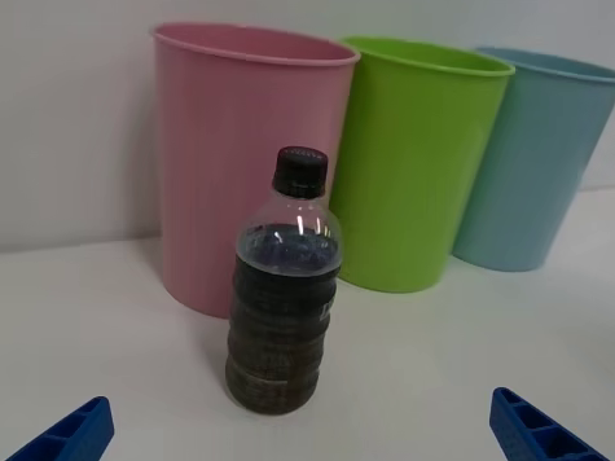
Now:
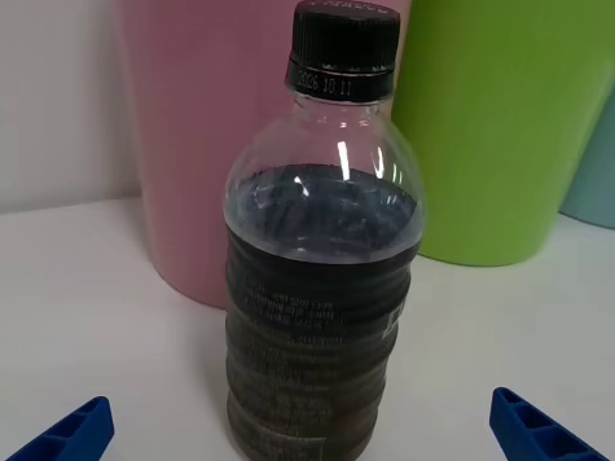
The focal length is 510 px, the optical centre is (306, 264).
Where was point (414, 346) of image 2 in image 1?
[346, 341]
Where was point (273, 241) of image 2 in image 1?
[263, 264]
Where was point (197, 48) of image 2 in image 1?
[214, 152]
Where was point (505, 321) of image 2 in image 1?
[407, 327]
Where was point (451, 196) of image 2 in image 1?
[373, 242]
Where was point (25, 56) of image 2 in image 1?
[79, 137]
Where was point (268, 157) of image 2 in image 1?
[262, 222]
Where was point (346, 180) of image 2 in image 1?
[301, 234]
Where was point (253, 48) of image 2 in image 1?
[248, 154]
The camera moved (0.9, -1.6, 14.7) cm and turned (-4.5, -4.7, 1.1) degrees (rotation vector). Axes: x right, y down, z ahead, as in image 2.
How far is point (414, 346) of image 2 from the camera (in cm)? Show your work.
In image 1: (346, 341)
Lens distortion: small
Without the rotation = (346, 341) rotated by (4.5, 4.7, -1.1) degrees = (389, 300)
Shift in y = 300 - 346 = -46 px
Pixels from centre = 300 - 264 = 36 px
Depth = (focal length * move down - pixels from centre * move ahead) / shift = (510 * (-1.6) - 36 * 14.7) / (-46) = (-816 - 529.2) / (-46) = -1345.2 / (-46) = 29.2 cm
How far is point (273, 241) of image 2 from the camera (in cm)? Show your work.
In image 1: (263, 264)
Lens distortion: small
Without the rotation = (263, 264) rotated by (4.5, 4.7, -1.1) degrees = (305, 224)
Shift in x = 305 - 273 = 32 px
Pixels from centre = 305 - 306 = -1 px
Depth = (focal length * move right - pixels from centre * move ahead) / shift = (510 * 0.9 - (-1) * 14.7) / 32 = (459 - (-14.7)) / 32 = 473.7 / 32 = 14.8 cm
